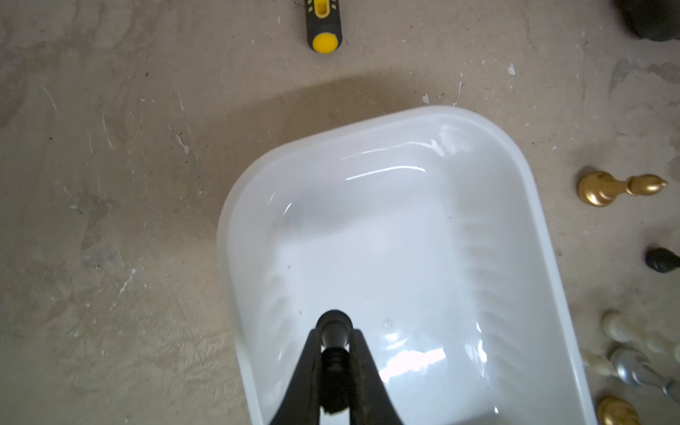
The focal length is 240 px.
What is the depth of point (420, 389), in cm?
17.9
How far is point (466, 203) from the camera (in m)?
0.16
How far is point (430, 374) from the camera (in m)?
0.18
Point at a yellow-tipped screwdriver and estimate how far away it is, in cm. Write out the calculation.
Location: (322, 26)
Edge pixels: (306, 27), (341, 24)
Size in pixels = sqrt((341 - 306)**2 + (27 - 24)**2) = 35 px
Real size ~ 2.4 cm
Distance from the camera = focal length * real size / size in pixels = 240 * 2.4 / 35 = 16.5 cm
